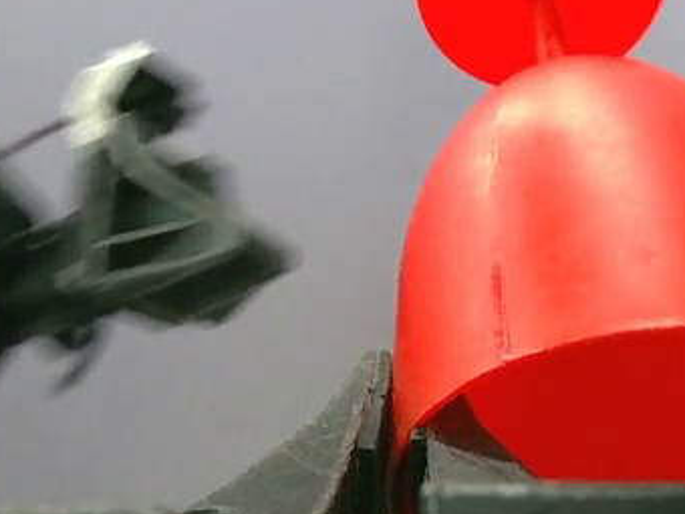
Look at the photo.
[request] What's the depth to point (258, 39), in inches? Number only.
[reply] 32.6
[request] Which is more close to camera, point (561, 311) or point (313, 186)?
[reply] point (561, 311)
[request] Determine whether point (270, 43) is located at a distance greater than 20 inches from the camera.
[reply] yes
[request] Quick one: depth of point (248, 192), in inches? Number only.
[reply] 34.3
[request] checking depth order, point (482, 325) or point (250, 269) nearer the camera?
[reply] point (482, 325)
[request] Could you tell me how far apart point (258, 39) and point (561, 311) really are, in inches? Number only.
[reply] 30.2
